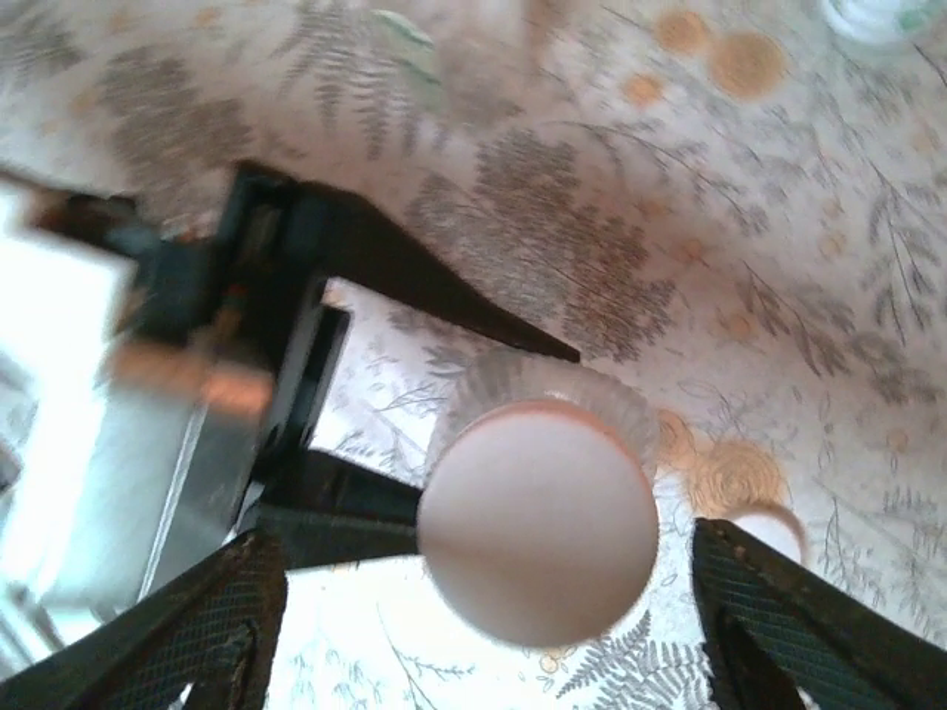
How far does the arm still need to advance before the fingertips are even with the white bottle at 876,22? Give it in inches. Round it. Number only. 10
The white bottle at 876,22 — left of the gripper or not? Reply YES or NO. NO
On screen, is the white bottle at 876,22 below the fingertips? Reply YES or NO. NO
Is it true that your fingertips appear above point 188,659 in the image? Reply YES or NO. YES
